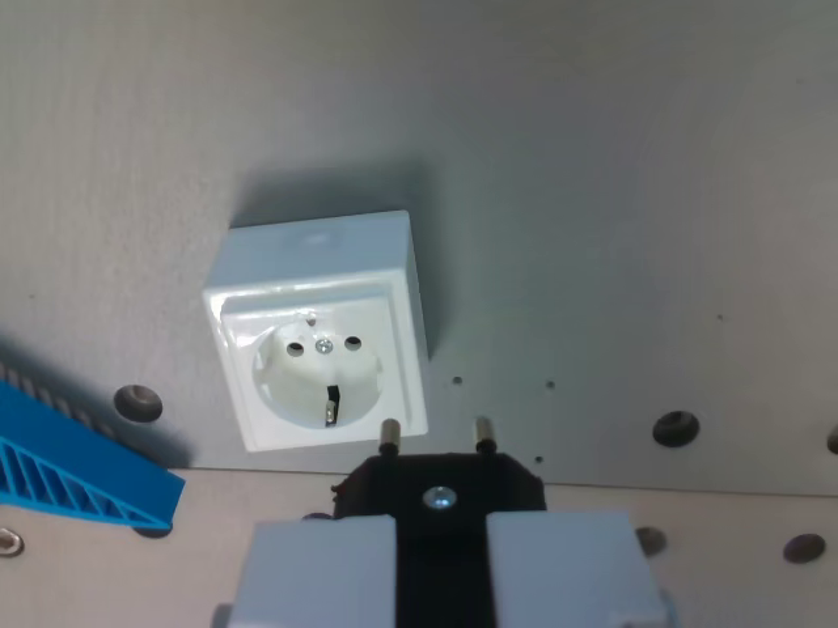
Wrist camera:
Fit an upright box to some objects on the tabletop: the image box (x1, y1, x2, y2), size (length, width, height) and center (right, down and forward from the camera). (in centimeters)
- white power socket: [203, 212, 428, 451], [6.2, 6.0, 5.1], [-2.9, 0.3, 26.6] cm

